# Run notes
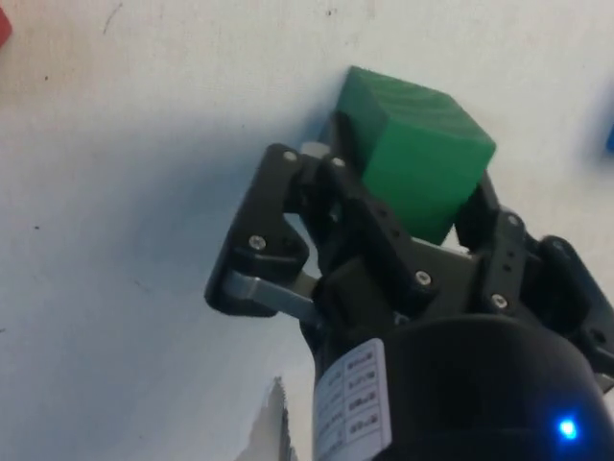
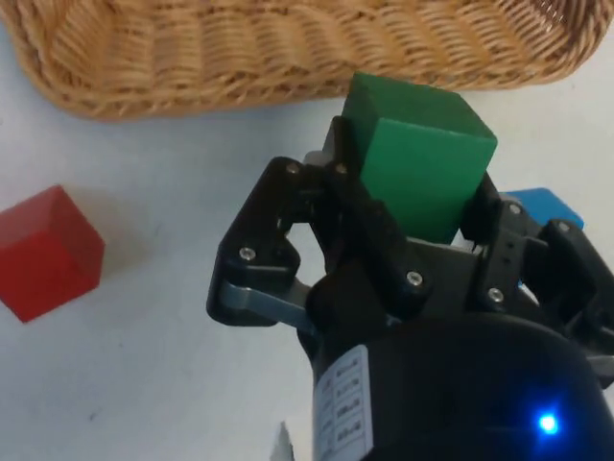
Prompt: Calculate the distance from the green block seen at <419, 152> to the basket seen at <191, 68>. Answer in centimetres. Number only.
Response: 15

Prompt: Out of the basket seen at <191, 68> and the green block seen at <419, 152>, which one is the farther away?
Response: basket

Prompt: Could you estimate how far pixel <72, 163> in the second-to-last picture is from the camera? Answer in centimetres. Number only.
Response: 24

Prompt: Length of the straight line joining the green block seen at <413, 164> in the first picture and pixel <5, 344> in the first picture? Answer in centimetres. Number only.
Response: 22

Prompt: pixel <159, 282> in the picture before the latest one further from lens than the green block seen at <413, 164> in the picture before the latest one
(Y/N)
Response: Y.

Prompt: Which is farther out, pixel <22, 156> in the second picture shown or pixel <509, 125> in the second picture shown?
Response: pixel <509, 125> in the second picture shown

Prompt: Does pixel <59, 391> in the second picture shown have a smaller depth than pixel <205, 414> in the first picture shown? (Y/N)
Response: N.

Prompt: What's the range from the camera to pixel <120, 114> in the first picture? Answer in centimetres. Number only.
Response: 24

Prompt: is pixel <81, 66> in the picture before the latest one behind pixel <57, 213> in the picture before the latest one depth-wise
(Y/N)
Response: N.

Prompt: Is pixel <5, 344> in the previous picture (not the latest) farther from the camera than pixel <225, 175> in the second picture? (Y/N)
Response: N.

